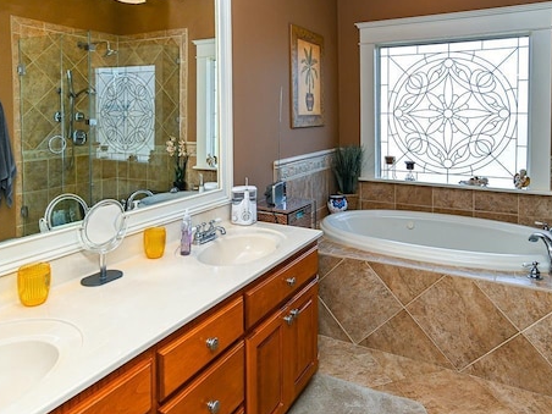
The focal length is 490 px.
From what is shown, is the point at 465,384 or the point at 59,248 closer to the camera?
the point at 59,248

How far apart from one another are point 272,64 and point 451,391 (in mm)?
2229

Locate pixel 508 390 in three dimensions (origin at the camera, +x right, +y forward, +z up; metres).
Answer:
(1.20, 2.51, -0.95)

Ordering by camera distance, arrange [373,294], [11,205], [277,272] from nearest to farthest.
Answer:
[11,205], [277,272], [373,294]

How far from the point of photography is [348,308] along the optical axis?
300cm

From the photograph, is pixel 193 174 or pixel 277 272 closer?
pixel 277 272

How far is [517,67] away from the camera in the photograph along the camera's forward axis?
3.80 metres

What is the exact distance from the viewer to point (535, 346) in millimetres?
2461

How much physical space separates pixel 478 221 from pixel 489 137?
719 mm

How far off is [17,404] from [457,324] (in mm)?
2295

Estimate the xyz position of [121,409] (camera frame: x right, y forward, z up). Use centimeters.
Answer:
(-37, 117, -49)

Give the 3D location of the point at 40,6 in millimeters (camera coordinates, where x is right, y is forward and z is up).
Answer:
(-773, 1649, 658)

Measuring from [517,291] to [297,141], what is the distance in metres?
1.84

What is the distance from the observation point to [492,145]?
3962mm

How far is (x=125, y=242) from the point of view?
77.4 inches

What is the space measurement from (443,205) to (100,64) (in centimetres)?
303

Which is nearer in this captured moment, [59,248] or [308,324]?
[59,248]

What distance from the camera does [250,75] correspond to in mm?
3004

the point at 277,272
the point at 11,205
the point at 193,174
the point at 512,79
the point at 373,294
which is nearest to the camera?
the point at 11,205

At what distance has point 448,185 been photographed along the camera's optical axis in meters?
4.04

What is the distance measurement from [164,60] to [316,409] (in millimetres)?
1780

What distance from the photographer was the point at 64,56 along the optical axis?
1.74m

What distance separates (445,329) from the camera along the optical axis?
271 cm
